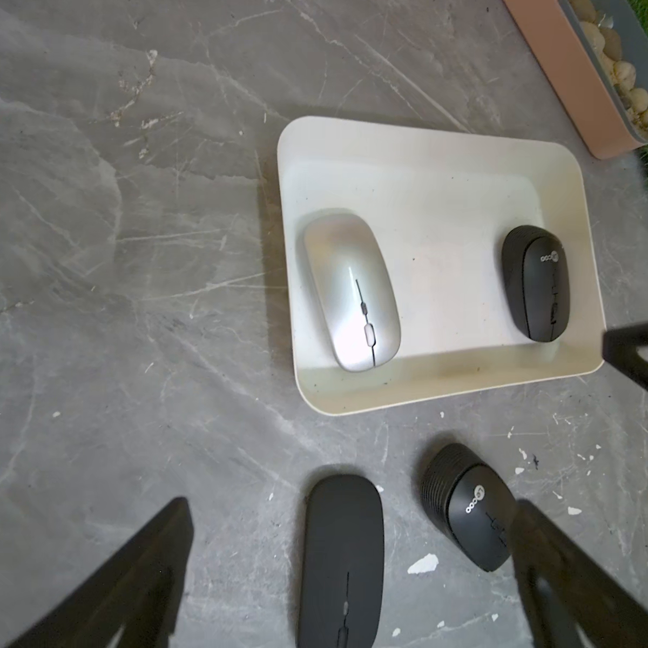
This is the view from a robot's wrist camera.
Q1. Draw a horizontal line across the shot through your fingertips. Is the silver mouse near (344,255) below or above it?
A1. above

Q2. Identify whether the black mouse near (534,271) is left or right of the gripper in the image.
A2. right

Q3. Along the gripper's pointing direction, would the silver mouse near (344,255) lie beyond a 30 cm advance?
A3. no

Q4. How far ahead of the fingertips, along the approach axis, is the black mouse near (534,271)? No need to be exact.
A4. approximately 23 cm

